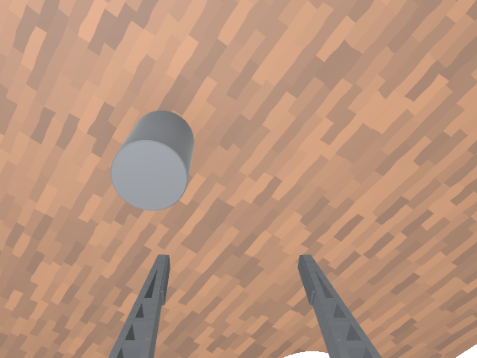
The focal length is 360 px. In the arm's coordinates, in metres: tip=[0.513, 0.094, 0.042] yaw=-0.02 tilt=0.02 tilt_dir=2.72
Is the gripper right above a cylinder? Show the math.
Cylinder: at (154, 161)
Going straight down, the gripper lands at: (227, 152)
Error right in the image ≈ -0.042 m
Error up in the image ≈ 0.018 m (measured in the arm's xy plane; from this camera angle, the point appears below the landing spot)
Image right, in the arm's axes = (cos(yaw), sin(yaw)) = (cos(-0.02), sin(-0.02)) = (1.000, -0.020)
Image up, in the arm's axes = (-sin(yaw), cos(yaw)) = (0.020, 1.000)
Move = error right * image right + error up * image up = -0.042 * (1.000, -0.020) + 0.018 * (0.020, 1.000) = (-0.042, 0.019) m
Target = tip + move = (0.513, 0.094) + (-0.042, 0.019) = (0.471, 0.113) m
Distance to move = sqrt((-0.042)^2 + 0.019^2) = 0.046 m
Lined up (within 0.02 m)? 0.046 >= 0.02, so no
